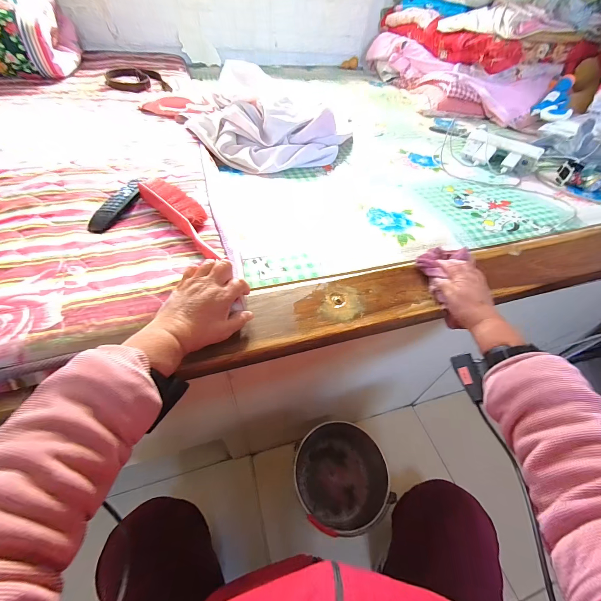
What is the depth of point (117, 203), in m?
0.574
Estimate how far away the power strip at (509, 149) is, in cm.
92.5
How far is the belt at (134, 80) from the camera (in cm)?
118.5
